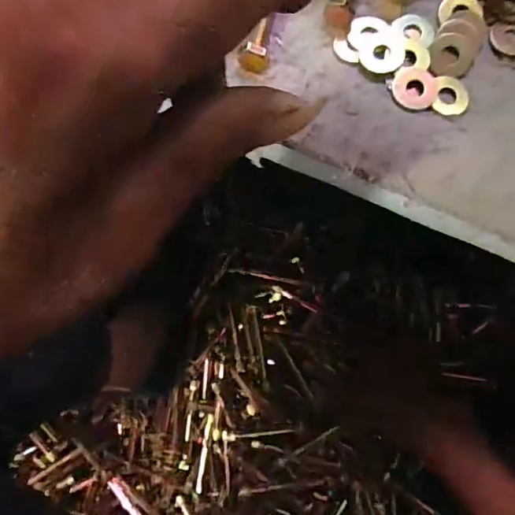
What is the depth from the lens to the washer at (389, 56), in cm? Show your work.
Opposite edges: (359, 53), (405, 53)
Real size parallel to the image plane ≈ 2.6 cm
Size in pixels = 405 - 359 = 46 px
Focal length ≈ 480 px
Depth = focal length · real size / size in pixels = 480 · 2.6 / 46 = 27.1 cm
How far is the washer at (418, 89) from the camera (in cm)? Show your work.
Opposite edges: (390, 88), (437, 88)
Real size parallel to the image plane ≈ 2.6 cm
Size in pixels = 437 - 390 = 47 px
Depth = focal length · real size / size in pixels = 480 · 2.6 / 47 = 26.6 cm
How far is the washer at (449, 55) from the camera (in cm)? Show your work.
Opposite edges: (429, 55), (475, 55)
Real size parallel to the image plane ≈ 2.5 cm
Size in pixels = 475 - 429 = 46 px
Depth = focal length · real size / size in pixels = 480 · 2.5 / 46 = 26.1 cm
